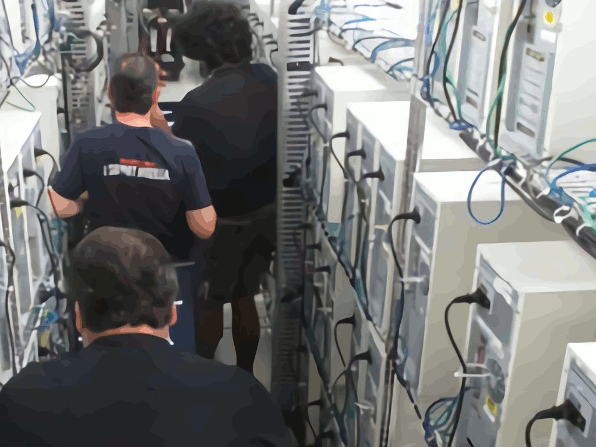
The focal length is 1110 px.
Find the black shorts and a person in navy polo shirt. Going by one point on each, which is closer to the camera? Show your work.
Black shorts: at (240, 254), depth ≈ 432.7 cm
Person in navy polo shirt: at (139, 179), depth ≈ 364.1 cm
Comparison: 364.1 < 432.7
Closer: person in navy polo shirt
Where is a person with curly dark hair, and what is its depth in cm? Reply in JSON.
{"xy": [231, 166], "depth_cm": 412.4}
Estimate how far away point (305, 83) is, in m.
3.95
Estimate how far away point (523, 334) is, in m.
2.31
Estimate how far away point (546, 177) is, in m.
2.35
